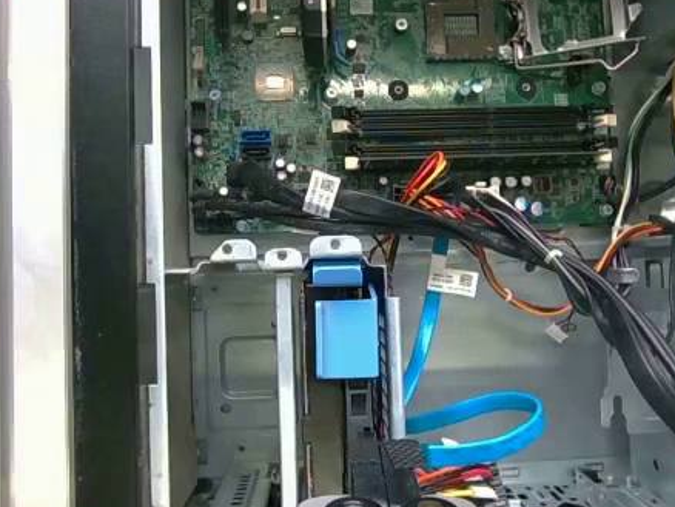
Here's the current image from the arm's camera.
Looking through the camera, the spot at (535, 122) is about 14 in away.
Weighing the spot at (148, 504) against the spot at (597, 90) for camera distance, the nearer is the spot at (148, 504).
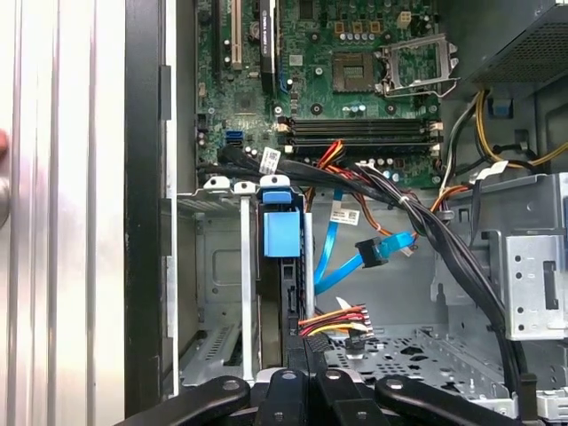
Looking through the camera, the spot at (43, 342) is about 14 in away.
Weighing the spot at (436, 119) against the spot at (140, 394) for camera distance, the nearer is the spot at (140, 394).
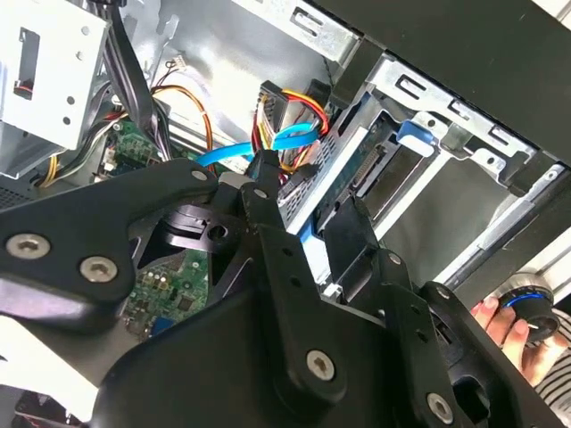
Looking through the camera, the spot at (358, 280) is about 5 in away.
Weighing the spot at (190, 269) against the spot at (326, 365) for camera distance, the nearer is the spot at (326, 365).
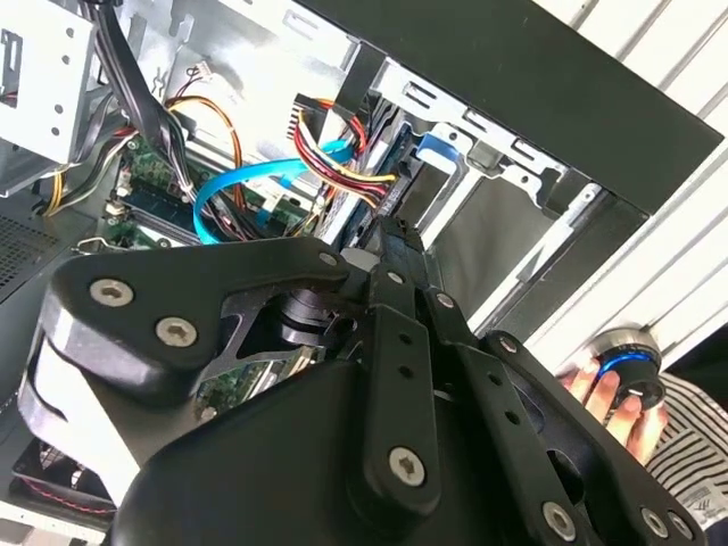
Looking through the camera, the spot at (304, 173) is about 14 in away.
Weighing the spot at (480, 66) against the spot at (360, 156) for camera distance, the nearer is the spot at (480, 66).
